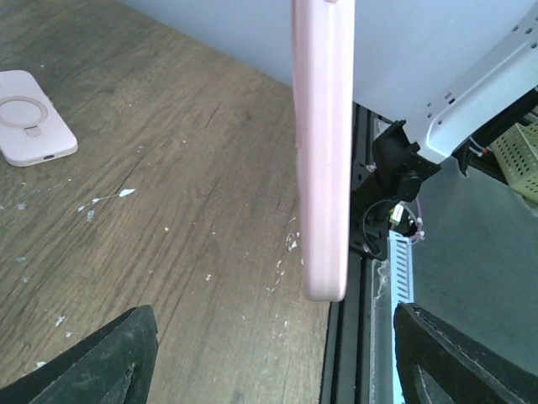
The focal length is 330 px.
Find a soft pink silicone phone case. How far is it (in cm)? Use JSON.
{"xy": [324, 24], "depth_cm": 7.5}
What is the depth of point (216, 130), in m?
0.533
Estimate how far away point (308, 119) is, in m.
0.081
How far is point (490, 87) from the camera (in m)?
0.352
